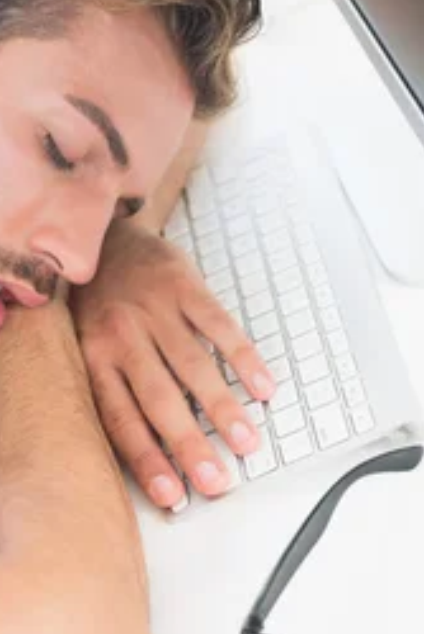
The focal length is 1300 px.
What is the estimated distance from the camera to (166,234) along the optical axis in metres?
0.88

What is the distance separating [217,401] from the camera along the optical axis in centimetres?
69

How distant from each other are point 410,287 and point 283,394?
0.34 feet

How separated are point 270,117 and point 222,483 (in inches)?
14.5

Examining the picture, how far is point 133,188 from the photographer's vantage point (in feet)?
2.65

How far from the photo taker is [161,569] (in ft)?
2.06

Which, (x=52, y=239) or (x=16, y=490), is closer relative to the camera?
(x=16, y=490)

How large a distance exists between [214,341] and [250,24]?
329 millimetres

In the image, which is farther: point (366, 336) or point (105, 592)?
point (366, 336)

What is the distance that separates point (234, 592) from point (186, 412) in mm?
121

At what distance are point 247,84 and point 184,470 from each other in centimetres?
41

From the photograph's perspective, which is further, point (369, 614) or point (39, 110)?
point (39, 110)

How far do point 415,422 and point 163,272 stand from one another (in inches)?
8.7

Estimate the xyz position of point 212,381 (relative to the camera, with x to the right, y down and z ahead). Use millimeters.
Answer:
(0, 35, 700)

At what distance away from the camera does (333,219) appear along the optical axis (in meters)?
0.79

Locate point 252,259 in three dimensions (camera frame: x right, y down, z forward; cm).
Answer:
(3, -3, 80)

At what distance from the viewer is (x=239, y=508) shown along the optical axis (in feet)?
2.12

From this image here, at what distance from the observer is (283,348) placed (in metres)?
0.72

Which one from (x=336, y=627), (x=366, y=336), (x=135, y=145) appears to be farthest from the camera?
(x=135, y=145)

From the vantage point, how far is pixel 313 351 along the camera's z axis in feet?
2.29

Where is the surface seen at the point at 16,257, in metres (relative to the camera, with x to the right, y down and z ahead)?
(-0.12, -0.03, 0.78)

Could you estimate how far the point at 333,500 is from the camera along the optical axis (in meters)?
0.59

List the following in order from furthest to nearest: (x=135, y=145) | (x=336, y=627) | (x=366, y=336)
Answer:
(x=135, y=145), (x=366, y=336), (x=336, y=627)
